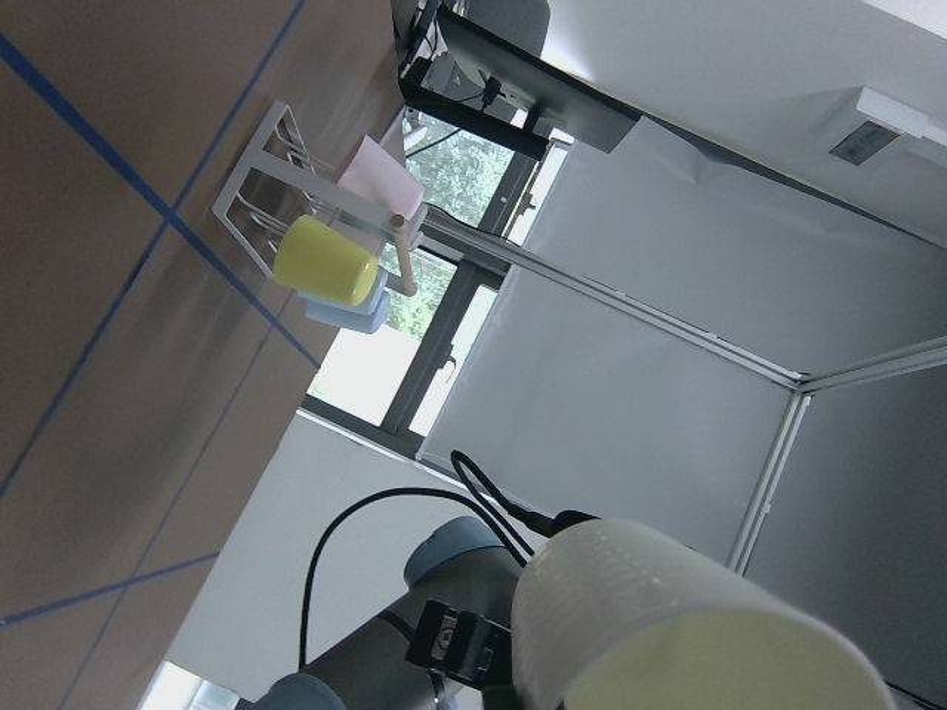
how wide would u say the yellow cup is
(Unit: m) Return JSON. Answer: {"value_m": 0.065}
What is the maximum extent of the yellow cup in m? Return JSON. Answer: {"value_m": 0.094}
